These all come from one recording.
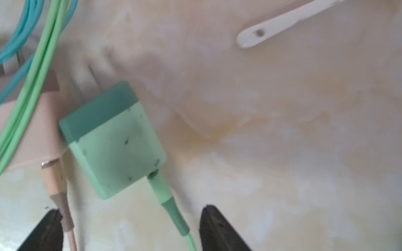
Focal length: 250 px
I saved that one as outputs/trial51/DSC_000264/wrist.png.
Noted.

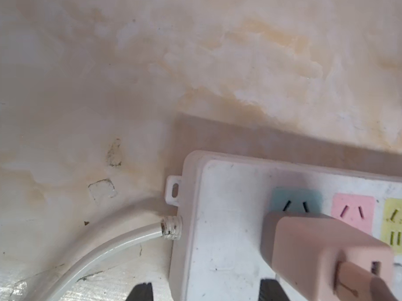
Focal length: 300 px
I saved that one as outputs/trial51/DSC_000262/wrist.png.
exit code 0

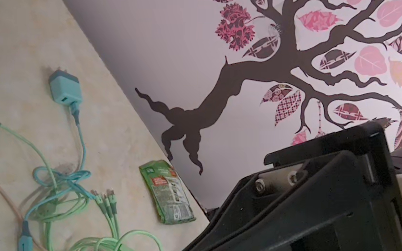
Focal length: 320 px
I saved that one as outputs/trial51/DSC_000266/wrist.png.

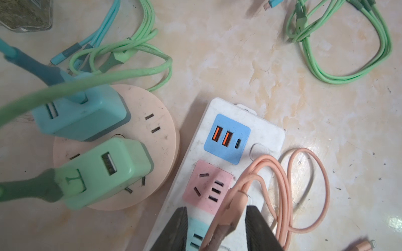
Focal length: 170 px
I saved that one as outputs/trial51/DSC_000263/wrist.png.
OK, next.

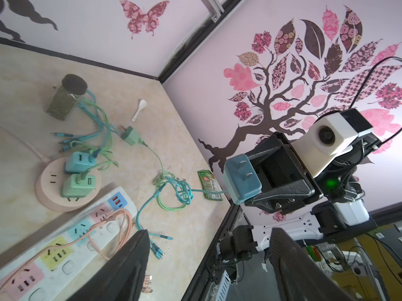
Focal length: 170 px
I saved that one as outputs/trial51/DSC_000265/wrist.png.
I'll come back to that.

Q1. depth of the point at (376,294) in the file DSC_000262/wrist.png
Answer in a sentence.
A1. It's about 103 mm away.

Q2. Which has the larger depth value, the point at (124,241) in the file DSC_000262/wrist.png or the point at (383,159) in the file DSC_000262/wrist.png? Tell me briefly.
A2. Probably the point at (383,159) in the file DSC_000262/wrist.png.

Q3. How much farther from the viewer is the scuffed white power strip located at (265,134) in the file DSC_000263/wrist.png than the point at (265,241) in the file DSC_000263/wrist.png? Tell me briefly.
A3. 84 mm behind.

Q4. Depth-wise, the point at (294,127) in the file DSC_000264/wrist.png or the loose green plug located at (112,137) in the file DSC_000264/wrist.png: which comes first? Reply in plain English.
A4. The loose green plug located at (112,137) in the file DSC_000264/wrist.png, I think.

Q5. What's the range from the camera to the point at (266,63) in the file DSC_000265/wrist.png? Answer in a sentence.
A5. The point at (266,63) in the file DSC_000265/wrist.png sits about 716 mm away.

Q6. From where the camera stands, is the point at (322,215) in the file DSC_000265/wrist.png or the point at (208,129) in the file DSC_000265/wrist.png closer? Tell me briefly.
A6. Looks like the point at (322,215) in the file DSC_000265/wrist.png.

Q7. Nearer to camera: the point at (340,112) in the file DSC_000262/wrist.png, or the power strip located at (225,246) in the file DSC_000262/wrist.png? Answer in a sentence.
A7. That would be the power strip located at (225,246) in the file DSC_000262/wrist.png.

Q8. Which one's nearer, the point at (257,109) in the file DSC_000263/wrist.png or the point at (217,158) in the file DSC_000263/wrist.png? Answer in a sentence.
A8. It's the point at (217,158) in the file DSC_000263/wrist.png.

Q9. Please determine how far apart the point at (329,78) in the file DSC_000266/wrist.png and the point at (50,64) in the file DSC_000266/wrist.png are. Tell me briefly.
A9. Estimated: 542 mm.

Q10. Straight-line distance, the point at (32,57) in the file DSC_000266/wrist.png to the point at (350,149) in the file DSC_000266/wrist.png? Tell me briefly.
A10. Somewhere around 568 mm.

